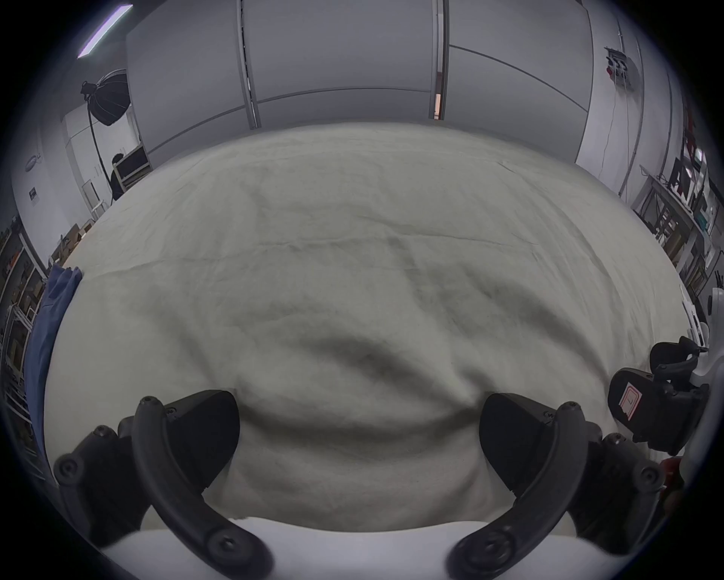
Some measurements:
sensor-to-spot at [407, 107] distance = 85 cm
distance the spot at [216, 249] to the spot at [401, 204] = 14 cm
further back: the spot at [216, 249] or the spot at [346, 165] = the spot at [346, 165]
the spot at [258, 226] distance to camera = 14 cm
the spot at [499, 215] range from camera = 15 cm
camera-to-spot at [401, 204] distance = 15 cm
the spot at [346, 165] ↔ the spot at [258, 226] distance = 13 cm
